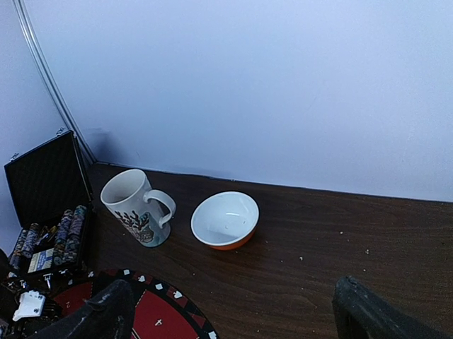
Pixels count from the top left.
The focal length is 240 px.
Q1. I want to know how far the orange-and-white bowl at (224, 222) is from the camera. Answer in inches.
A1. 17.0 inches, roughly.

Q2. how far are the fingertips from the coral-patterned mug? Answer in inches.
A2. About 12.8 inches straight-line.

Q3. The orange-and-white bowl sits on which side of the fingers, left or right?
A3. Looks like left.

